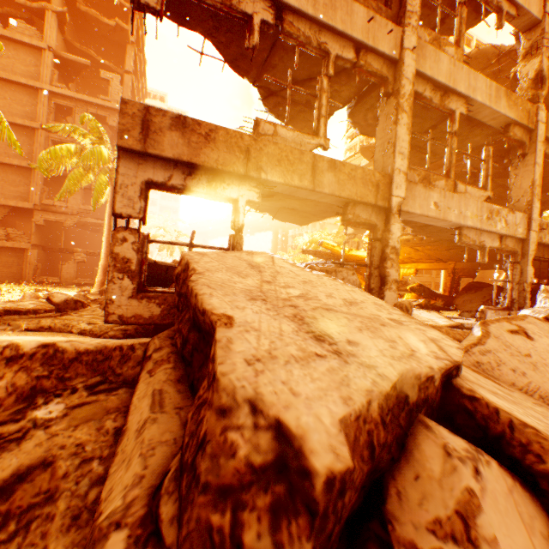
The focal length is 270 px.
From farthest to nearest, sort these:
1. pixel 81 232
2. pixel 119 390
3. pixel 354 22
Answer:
pixel 81 232, pixel 354 22, pixel 119 390

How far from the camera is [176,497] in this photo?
1237 mm

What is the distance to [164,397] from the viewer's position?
202 centimetres

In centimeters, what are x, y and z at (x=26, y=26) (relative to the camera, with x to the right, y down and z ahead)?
(-1903, -1903, 2103)

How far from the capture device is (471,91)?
21.3ft

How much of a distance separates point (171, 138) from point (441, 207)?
5.70 m

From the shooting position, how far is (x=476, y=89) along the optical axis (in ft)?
21.5

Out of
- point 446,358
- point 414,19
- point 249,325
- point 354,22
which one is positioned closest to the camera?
point 249,325

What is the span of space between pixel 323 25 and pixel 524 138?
6588mm

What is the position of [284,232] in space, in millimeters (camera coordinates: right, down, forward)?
(2493, -10515, 69375)

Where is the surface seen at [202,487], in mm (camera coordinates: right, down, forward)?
(-261, 777, 1001)

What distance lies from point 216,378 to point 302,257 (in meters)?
56.8

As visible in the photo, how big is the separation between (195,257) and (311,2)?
5129 millimetres

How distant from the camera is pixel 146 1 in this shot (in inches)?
152

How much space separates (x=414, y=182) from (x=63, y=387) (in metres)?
6.67

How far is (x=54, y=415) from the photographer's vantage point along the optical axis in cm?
229

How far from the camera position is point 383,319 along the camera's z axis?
247cm

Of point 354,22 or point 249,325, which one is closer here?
point 249,325

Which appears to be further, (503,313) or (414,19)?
(503,313)

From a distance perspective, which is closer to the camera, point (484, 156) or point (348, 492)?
point (348, 492)

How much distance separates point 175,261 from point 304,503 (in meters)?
11.7

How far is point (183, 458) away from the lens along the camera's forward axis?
134 cm

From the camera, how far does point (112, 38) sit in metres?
27.3
